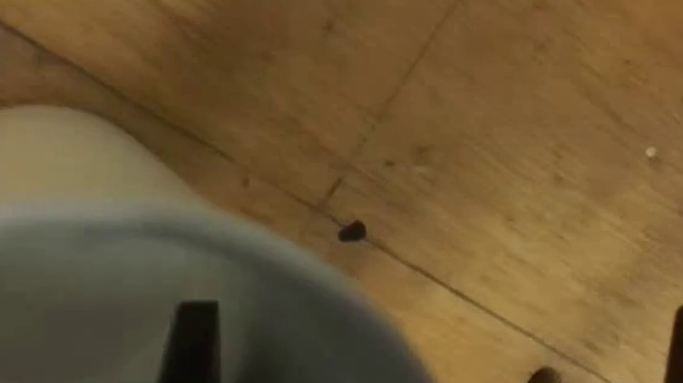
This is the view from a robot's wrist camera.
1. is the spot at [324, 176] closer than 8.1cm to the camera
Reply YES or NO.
NO
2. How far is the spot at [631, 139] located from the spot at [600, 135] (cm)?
0.9cm
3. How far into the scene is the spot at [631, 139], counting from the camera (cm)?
22.2cm
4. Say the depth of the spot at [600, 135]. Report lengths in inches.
8.6in
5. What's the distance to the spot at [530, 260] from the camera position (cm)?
22.3cm
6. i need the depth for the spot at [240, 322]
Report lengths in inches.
7.5in
